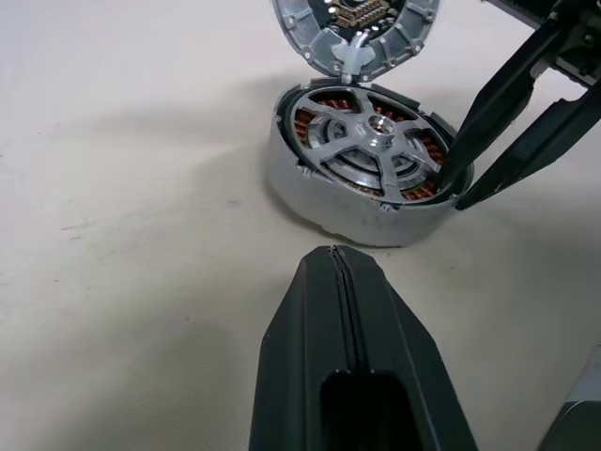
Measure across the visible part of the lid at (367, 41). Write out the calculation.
Actual size ~ 6.4 cm
Endpoints: (289, 41), (423, 41)
Size in the image = 423 - 289 = 134 px
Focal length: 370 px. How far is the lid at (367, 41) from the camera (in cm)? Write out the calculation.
Depth = focal length * actual size / size in the image = 370 * 6.4 / 134 = 17.7 cm
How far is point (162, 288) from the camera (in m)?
0.131
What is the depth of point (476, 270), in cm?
15.3
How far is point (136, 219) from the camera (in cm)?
15.6
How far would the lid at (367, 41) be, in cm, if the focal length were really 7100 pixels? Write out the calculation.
Depth = focal length * actual size / size in the image = 7100 * 6.4 / 134 = 339.1 cm
